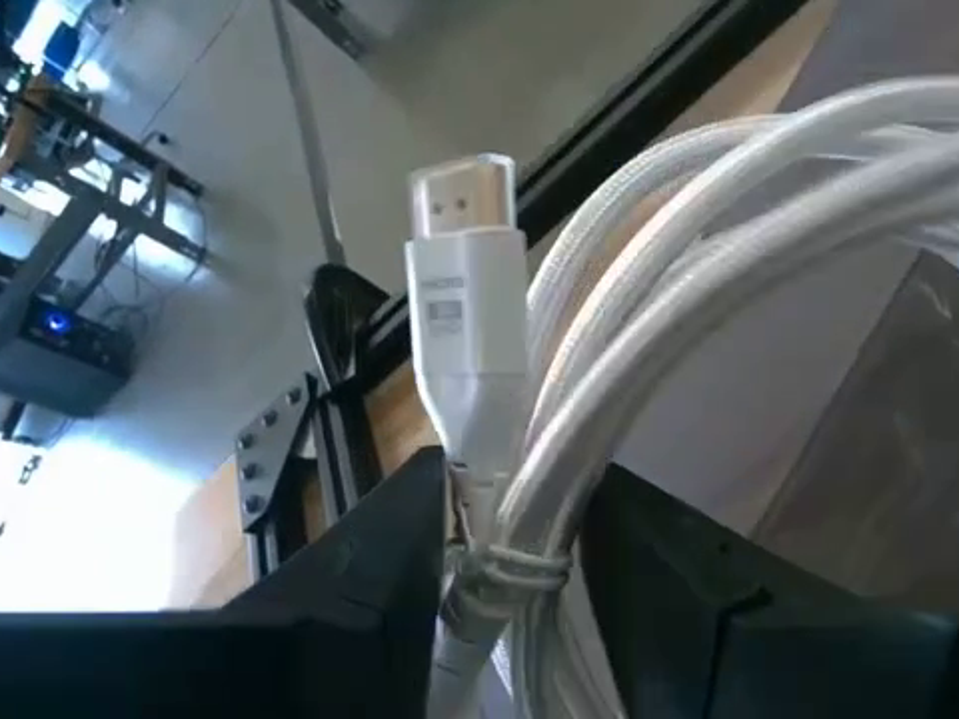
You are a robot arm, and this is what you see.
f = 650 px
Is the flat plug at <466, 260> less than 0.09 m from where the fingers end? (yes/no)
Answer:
Yes.
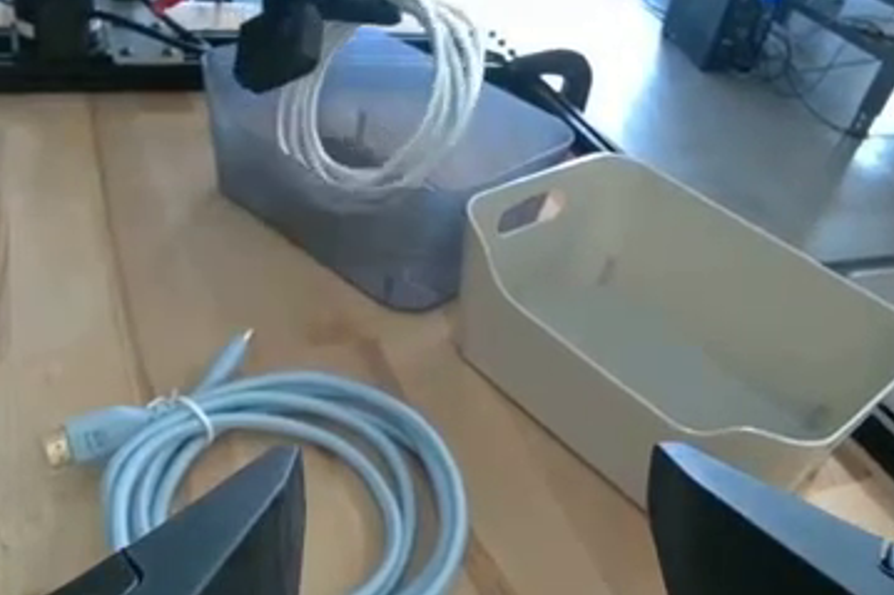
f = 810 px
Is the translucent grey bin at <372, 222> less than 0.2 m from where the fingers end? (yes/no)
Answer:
No.
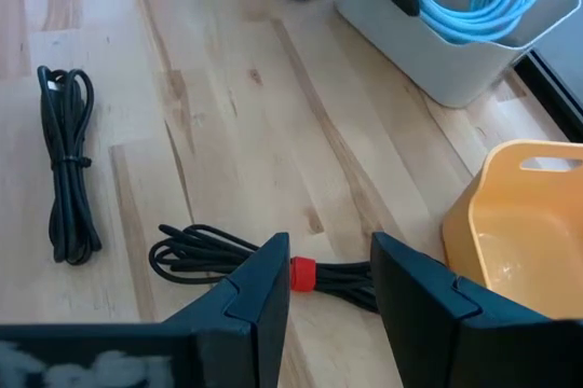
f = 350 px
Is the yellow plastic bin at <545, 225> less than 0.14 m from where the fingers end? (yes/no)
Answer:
No.
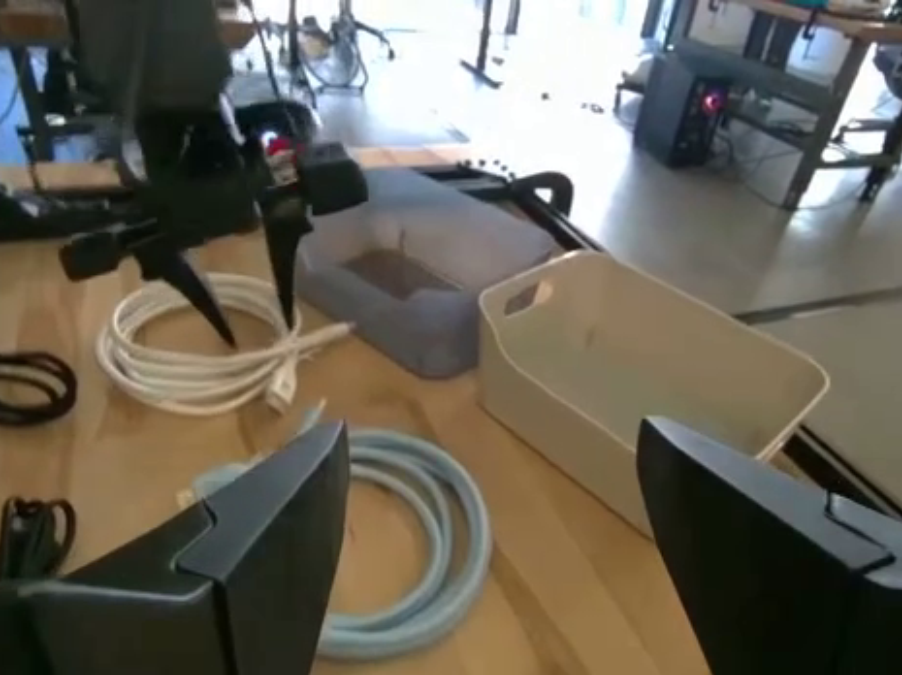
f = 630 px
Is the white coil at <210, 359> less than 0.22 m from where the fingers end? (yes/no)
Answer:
No.
